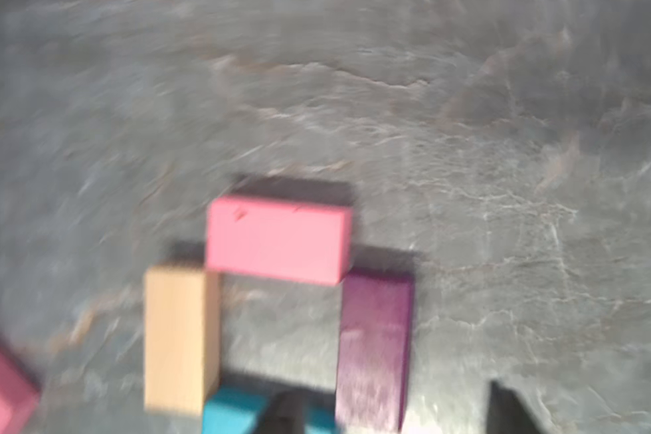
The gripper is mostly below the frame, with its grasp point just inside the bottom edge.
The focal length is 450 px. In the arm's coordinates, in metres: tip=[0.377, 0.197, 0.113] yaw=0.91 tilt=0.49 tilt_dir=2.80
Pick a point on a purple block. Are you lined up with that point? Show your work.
Purple block: at (376, 324)
Spot straight below the gripper: (429, 295)
Offset right in the image ≈ -0.020 m
Offset up in the image ≈ -0.010 m
Image right, in the arm's axes = (cos(yaw), sin(yaw)) = (cos(0.91), sin(0.91)) = (0.614, 0.790)
Image up, in the arm's axes = (-sin(yaw), cos(yaw)) = (-0.790, 0.614)
Move = offset right × image right + offset up × image up = -0.020 × (0.614, 0.790) + (-0.010) × (-0.790, 0.614) = (-0.004, -0.022) m
Target = tip + move = (0.377, 0.197) + (-0.004, -0.022) = (0.373, 0.175) m
Distance to move = √((-0.004)² + (-0.022)²) = 0.022 m
Lined up (within 0.02 m)? 0.022 ≥ 0.02, so no
